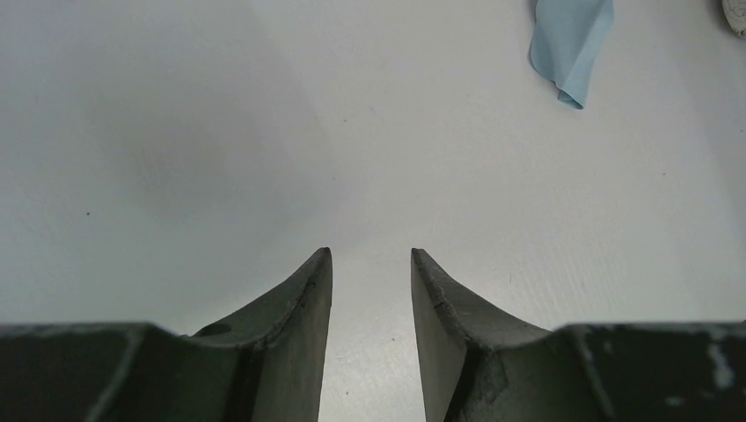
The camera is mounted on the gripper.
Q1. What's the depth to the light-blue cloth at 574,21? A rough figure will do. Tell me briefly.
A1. It's roughly 23 cm from the lens.

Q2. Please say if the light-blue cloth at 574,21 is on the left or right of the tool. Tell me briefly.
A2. It's right for the light-blue cloth at 574,21.

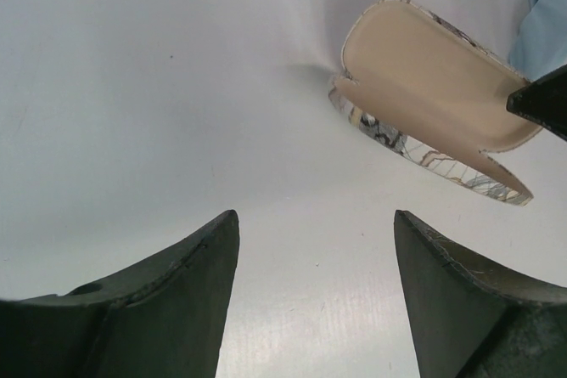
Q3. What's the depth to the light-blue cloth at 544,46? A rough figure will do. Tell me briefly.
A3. It's roughly 30 cm from the lens.

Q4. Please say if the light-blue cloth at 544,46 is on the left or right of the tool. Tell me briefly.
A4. It's right for the light-blue cloth at 544,46.

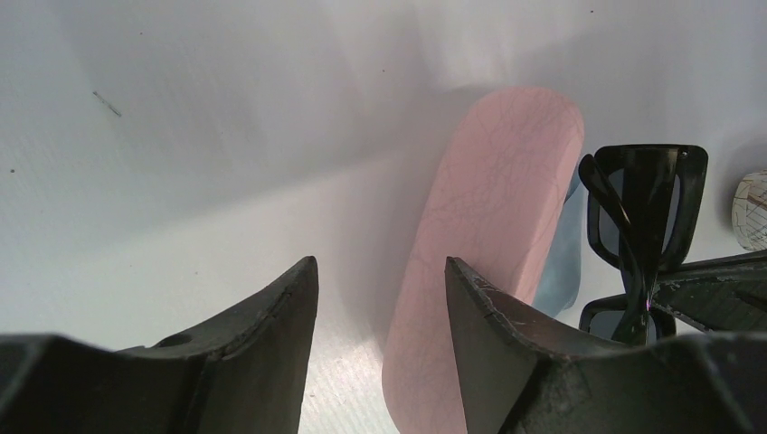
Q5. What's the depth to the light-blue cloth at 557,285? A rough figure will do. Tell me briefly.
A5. It's roughly 25 cm from the lens.

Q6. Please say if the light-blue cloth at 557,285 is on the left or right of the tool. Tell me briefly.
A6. It's right for the light-blue cloth at 557,285.

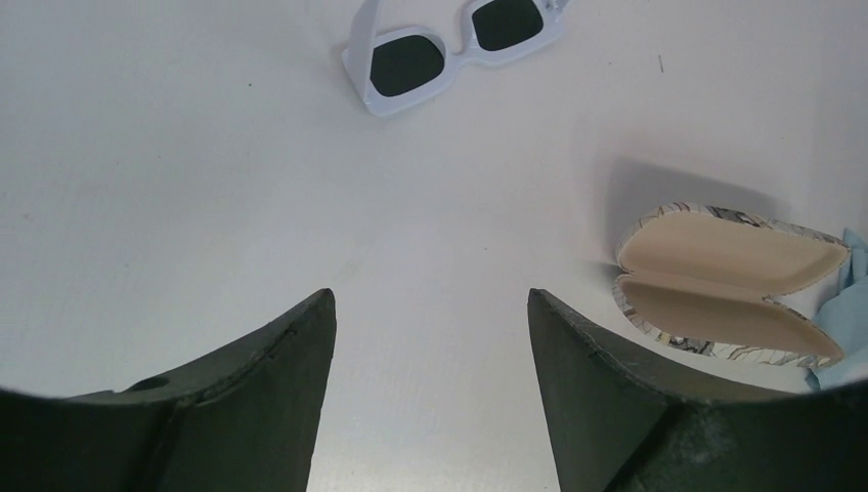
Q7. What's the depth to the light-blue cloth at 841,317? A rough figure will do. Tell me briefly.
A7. It's roughly 33 cm from the lens.

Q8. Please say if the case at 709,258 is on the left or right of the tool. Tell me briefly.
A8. It's right for the case at 709,258.

